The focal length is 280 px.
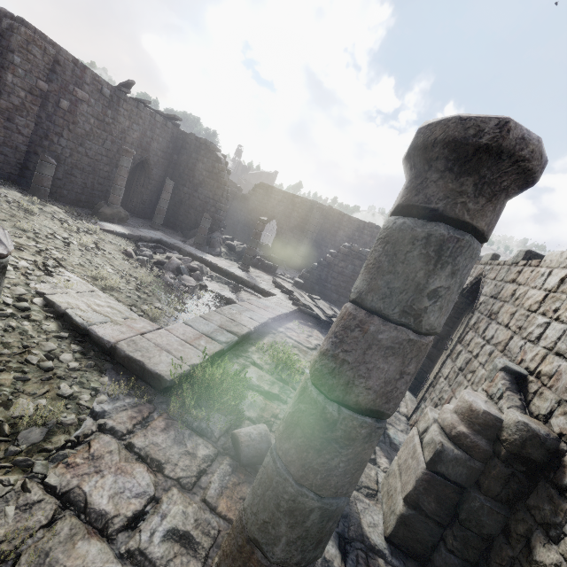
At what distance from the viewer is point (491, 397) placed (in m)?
4.02

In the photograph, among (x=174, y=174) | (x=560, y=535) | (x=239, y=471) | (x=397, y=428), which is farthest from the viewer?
(x=174, y=174)

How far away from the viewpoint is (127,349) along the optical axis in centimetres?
487

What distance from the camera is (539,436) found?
311 centimetres

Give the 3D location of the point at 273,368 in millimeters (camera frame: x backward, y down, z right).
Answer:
(-6762, 2018, -243)

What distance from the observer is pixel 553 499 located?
2.85 metres

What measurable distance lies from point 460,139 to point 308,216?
90.8 ft

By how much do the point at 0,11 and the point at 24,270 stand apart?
14121 mm

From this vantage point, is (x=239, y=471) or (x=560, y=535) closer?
(x=560, y=535)

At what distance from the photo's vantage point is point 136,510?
2.97 m

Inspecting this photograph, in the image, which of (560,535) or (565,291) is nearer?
(560,535)

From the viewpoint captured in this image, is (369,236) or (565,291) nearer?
(565,291)

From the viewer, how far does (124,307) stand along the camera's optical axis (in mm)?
6141

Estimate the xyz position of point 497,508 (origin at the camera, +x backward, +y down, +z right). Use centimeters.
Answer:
(-327, 259, 247)

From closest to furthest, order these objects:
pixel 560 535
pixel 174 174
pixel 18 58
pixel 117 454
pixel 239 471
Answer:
pixel 560 535
pixel 117 454
pixel 239 471
pixel 18 58
pixel 174 174

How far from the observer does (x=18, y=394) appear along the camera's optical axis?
3.54 metres

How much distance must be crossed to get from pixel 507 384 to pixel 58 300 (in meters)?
7.56

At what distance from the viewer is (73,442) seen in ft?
11.1

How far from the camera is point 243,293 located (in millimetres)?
13195

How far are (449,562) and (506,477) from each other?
1290 mm

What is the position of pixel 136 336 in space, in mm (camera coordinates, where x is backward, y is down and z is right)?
(-5332, 991, -2758)

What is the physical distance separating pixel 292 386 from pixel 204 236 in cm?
1335

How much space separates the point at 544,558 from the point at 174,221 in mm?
22835
